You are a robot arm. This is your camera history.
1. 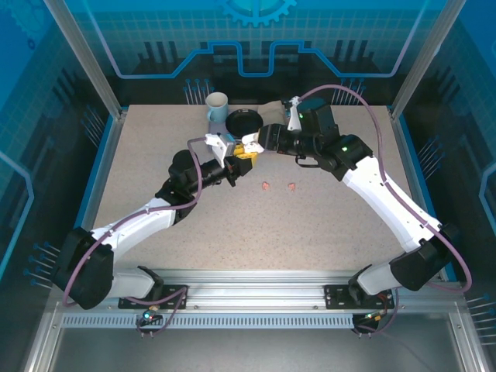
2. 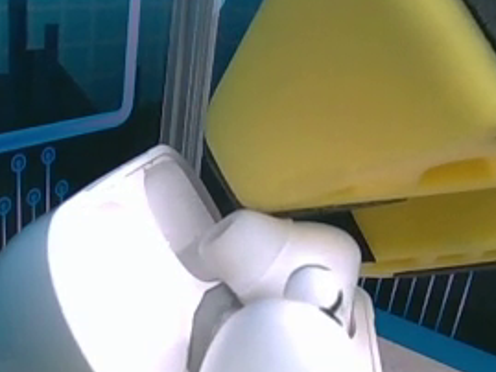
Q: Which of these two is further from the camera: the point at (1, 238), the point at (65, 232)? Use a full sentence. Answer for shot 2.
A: Of the point at (1, 238) and the point at (65, 232), the more remote from the camera is the point at (1, 238).
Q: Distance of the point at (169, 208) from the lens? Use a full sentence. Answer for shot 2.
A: The photo places the point at (169, 208) at a depth of 8 centimetres.
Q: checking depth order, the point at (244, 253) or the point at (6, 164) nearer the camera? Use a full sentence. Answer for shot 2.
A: For the point at (244, 253) versus the point at (6, 164), closer to the camera is the point at (244, 253).
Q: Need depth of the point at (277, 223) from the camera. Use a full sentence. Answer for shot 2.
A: Along the camera's viewing axis, the point at (277, 223) is 8 centimetres out.
